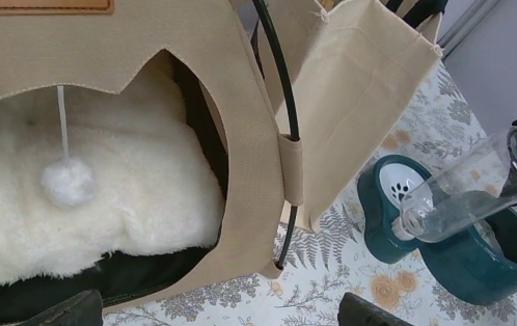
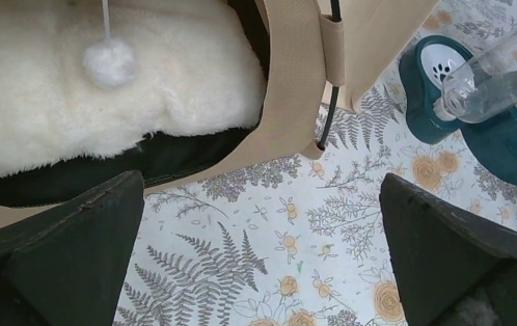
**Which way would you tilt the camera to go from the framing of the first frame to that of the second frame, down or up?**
down

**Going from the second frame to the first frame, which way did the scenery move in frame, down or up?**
down

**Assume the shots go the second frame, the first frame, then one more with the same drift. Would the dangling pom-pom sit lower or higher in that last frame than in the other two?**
lower

